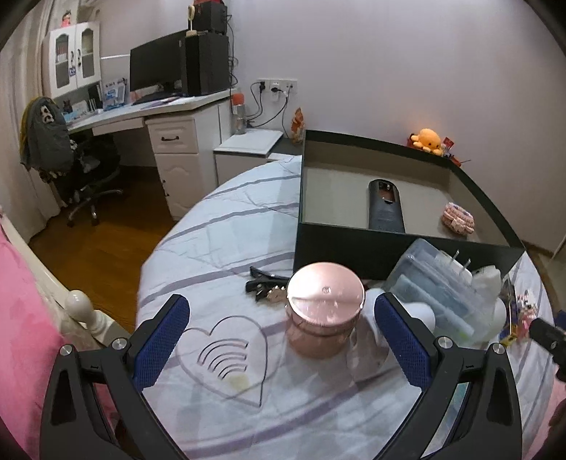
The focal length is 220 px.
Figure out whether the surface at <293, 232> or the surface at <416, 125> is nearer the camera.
surface at <293, 232>
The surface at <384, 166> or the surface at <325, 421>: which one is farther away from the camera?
surface at <384, 166>
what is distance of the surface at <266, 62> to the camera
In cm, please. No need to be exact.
107
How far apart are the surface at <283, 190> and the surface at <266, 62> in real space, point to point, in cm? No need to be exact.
125
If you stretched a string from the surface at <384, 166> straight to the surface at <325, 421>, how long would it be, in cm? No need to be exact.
36
